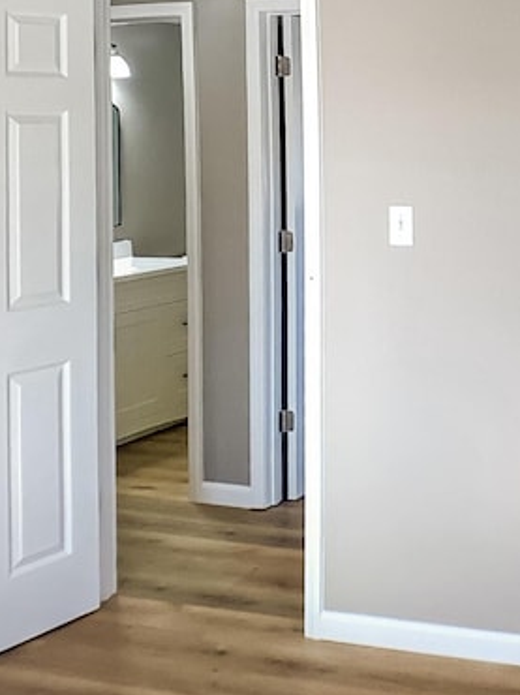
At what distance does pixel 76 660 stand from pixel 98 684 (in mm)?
224

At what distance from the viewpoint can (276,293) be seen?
6.71 meters

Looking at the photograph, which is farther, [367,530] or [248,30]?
[248,30]

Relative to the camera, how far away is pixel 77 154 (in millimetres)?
5060

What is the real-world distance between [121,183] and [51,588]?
4.16 meters

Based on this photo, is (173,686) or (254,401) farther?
(254,401)

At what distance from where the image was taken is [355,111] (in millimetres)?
4862

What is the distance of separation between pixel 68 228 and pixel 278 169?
1783 mm

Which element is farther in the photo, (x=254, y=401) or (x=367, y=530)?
(x=254, y=401)

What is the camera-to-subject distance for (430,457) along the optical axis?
15.9 ft

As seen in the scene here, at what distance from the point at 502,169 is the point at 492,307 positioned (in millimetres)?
376

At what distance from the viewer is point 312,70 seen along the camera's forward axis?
16.0ft

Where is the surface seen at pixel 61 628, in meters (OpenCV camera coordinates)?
(-0.61, 0.86, 5.13)

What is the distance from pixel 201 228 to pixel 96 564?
6.21 ft

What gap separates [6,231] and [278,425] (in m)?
2.19

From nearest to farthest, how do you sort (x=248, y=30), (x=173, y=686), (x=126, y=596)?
1. (x=173, y=686)
2. (x=126, y=596)
3. (x=248, y=30)

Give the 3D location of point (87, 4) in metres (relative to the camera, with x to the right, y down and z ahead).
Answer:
(-0.50, -0.99, 5.06)

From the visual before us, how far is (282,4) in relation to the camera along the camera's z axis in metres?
6.52

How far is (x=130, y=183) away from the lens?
353 inches

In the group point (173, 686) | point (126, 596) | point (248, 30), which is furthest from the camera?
point (248, 30)

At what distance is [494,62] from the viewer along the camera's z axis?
4.69 m

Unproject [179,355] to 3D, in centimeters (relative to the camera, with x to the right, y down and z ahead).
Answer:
(-41, 4, 858)

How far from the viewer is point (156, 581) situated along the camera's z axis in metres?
5.68
